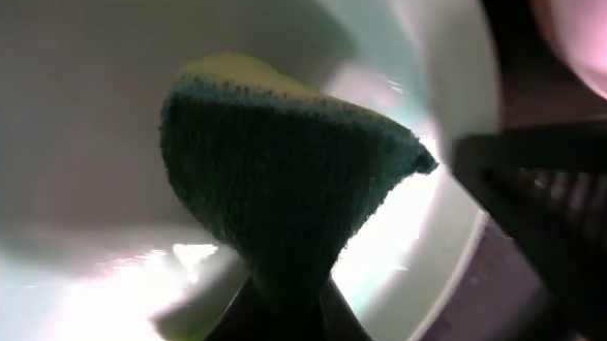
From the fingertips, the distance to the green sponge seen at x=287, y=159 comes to 4 cm.
